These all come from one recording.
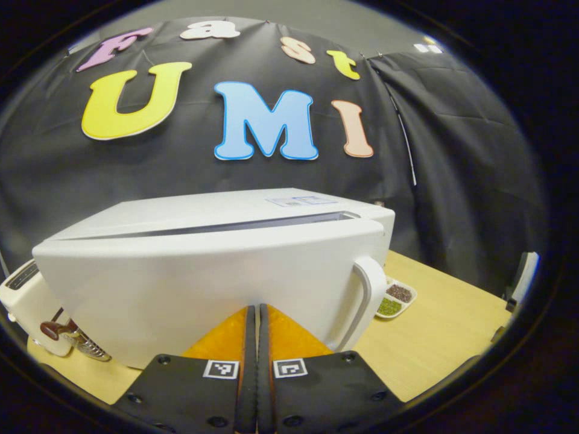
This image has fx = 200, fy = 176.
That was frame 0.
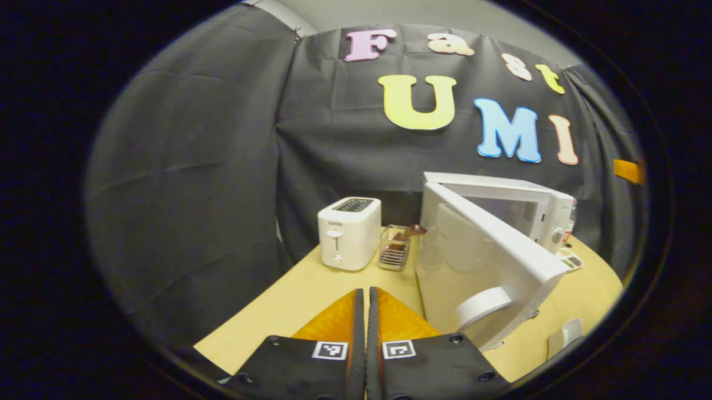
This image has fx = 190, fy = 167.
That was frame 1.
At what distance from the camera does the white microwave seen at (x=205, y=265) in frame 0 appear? 0.110 m
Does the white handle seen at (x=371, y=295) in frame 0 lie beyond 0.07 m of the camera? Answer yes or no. yes
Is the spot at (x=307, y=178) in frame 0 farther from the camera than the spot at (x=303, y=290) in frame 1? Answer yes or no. yes
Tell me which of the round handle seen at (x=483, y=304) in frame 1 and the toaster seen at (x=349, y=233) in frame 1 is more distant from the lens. the toaster
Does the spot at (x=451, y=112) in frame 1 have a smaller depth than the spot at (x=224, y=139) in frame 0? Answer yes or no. no
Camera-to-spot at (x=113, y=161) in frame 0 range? 0.315 m
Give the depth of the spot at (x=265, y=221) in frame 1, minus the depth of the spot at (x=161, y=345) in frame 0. 0.631 m
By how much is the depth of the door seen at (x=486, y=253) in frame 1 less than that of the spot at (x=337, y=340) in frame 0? 0.069 m
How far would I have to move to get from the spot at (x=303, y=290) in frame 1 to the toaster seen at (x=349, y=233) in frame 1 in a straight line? 0.194 m
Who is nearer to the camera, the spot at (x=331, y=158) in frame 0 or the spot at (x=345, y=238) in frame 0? the spot at (x=345, y=238) in frame 0
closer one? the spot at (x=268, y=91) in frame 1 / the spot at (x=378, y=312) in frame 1 the spot at (x=378, y=312) in frame 1
